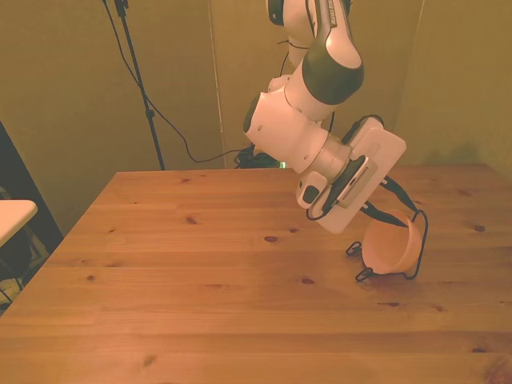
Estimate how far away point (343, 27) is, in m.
0.519
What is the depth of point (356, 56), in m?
0.474
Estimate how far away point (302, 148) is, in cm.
50.6
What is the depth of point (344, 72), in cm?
46.1
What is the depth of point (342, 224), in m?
0.562
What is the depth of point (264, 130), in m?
0.499
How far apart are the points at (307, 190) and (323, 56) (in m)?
0.207
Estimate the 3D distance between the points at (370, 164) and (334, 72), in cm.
16.5
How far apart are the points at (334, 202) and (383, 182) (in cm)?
8.9
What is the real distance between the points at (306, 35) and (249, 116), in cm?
26.2
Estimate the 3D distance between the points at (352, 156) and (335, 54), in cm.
16.3
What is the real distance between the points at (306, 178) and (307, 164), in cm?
3.3
